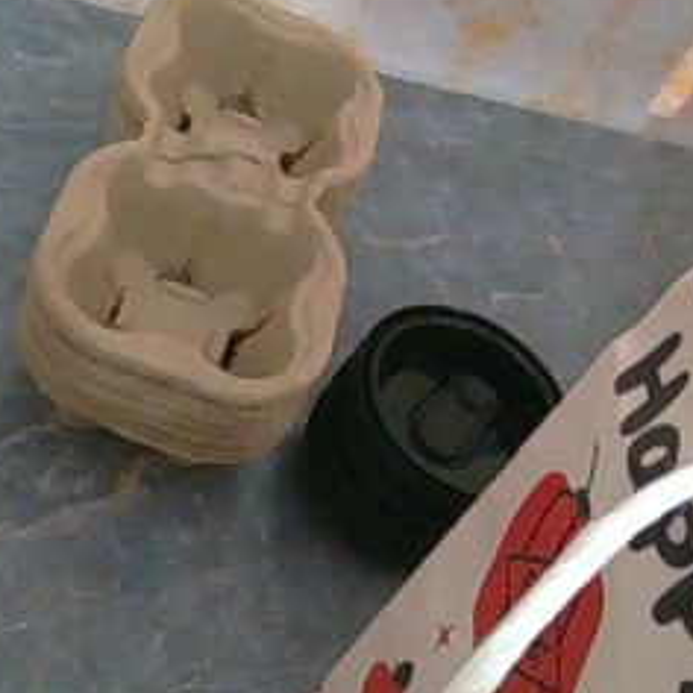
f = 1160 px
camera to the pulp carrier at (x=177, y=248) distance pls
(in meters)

Approx. 0.442 meters.

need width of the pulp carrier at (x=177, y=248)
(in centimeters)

Approx. 10.6 centimeters.

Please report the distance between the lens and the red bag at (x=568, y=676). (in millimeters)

Approx. 203 millimeters.

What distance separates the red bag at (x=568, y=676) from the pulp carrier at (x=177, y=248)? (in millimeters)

Approx. 276 millimeters.

